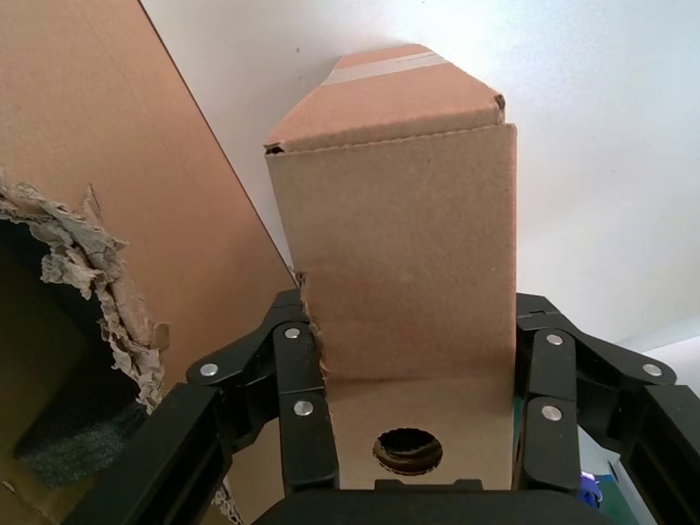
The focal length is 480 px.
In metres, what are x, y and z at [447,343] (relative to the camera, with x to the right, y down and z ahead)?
(0.025, 0.021, 0.119)

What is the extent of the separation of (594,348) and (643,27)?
0.845ft

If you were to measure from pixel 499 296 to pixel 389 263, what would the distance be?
0.091ft

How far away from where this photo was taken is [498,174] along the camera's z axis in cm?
9.7

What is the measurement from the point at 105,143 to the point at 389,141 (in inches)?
5.83

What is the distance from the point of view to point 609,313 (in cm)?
40.4

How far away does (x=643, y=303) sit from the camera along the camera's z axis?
399 millimetres

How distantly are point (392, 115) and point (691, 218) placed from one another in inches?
14.25

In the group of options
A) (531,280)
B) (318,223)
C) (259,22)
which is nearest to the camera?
(318,223)

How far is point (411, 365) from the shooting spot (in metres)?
0.123

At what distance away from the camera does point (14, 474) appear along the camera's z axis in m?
0.410

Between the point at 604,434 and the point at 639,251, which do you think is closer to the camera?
the point at 604,434

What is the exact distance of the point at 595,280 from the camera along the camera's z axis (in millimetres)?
383

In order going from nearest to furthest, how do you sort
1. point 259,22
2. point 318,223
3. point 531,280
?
point 318,223 < point 259,22 < point 531,280

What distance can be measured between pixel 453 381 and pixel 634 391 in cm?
4.3

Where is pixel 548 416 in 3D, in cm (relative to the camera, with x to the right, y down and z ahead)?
(4.0, 3.1, 9.4)

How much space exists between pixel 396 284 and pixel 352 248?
0.045 ft

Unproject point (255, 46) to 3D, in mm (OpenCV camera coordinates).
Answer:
(-54, -125, 279)

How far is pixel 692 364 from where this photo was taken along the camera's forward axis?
76.9 centimetres

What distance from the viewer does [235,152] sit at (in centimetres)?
31.4

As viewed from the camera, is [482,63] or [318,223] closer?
[318,223]

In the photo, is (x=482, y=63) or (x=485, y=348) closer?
(x=485, y=348)

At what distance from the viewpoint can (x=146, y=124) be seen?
0.234 metres
